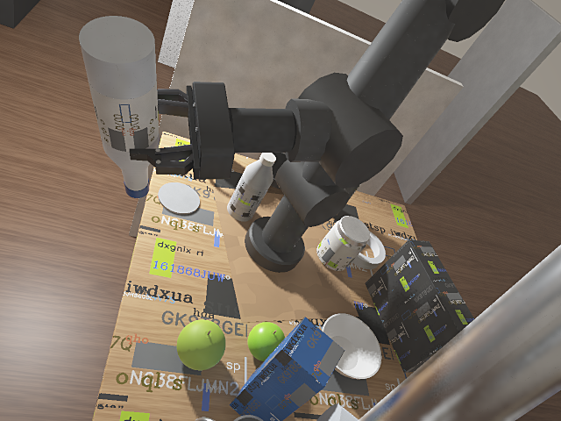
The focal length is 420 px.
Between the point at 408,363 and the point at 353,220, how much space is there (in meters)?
0.30

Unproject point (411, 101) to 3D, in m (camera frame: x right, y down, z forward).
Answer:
(0.365, -0.304, 1.161)

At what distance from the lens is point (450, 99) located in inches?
45.79

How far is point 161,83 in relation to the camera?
2.22 meters

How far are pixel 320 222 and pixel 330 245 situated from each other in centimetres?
12.7

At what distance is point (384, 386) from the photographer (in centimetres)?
77.6

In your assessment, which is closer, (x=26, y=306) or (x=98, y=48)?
(x=98, y=48)

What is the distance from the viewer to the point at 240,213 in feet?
2.91

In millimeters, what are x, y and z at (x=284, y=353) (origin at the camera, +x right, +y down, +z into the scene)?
(5, 174, 509)

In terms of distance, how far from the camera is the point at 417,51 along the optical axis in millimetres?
489

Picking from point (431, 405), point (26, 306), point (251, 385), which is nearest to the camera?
point (431, 405)

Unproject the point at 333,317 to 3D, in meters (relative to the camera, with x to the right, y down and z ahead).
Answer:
(0.100, 0.201, 0.785)

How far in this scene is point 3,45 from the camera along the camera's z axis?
1.90 metres

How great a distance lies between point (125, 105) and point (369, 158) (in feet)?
0.89

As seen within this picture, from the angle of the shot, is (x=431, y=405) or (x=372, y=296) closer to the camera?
(x=431, y=405)

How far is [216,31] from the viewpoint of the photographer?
99.4 cm

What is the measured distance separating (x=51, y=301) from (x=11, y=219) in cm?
33.0

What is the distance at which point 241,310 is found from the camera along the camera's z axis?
75.5cm

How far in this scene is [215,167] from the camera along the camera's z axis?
445mm

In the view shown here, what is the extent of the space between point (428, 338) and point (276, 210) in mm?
369

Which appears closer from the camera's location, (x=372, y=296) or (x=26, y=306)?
(x=372, y=296)

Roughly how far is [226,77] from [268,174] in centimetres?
38.8

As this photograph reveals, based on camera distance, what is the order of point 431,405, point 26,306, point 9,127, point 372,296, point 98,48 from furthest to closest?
point 9,127, point 26,306, point 372,296, point 431,405, point 98,48
